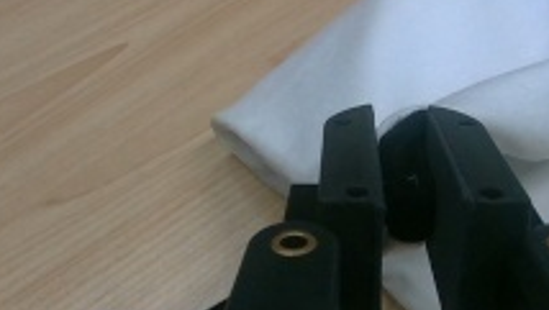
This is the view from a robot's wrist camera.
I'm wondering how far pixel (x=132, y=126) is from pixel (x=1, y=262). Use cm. 5.8 cm
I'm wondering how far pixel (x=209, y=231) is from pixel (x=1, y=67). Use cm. 12.4 cm
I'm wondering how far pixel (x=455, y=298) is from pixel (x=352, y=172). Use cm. 2.3 cm
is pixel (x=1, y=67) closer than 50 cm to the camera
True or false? true
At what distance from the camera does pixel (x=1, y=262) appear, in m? 0.179 m
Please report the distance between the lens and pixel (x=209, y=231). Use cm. 17.4 cm
